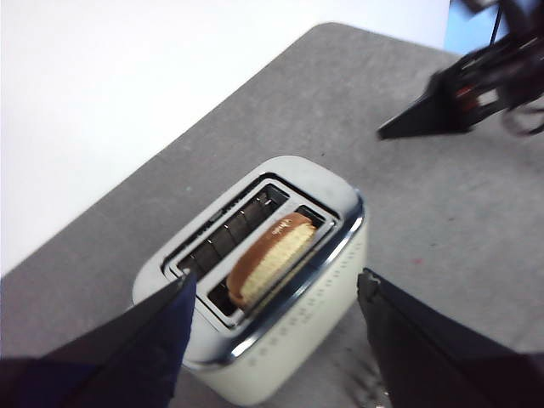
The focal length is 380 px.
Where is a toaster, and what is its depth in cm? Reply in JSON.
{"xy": [244, 353], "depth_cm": 34.8}
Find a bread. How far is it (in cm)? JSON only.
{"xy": [267, 257], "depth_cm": 34.1}
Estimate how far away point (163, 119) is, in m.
0.78
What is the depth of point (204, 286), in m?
0.39
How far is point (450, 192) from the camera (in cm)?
61.9
